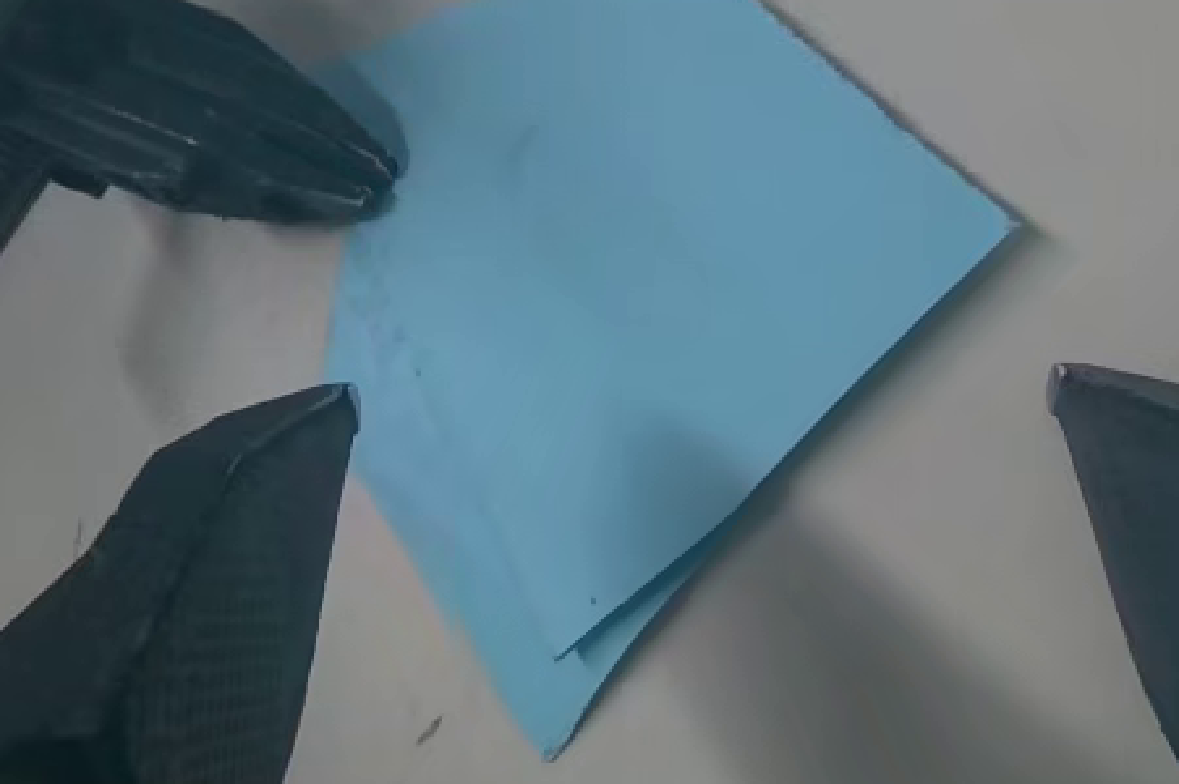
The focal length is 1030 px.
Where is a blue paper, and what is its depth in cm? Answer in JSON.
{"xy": [660, 233], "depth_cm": 14.3}
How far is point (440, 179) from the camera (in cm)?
17.6
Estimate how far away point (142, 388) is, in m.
0.212
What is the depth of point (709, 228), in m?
0.139
